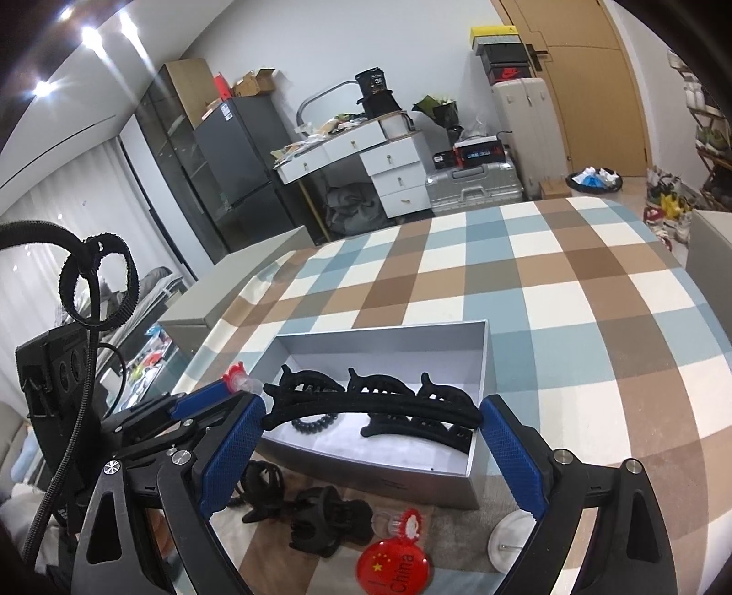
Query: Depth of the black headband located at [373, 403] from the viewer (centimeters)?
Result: ~10.8 centimeters
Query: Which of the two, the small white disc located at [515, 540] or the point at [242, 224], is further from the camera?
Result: the point at [242, 224]
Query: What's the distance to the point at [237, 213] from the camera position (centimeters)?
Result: ~200.8 centimeters
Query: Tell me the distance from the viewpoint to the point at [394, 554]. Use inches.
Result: ~4.6 inches
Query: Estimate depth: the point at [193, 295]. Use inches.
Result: ~25.5 inches
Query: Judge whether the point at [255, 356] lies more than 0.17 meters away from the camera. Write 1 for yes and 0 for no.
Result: 1
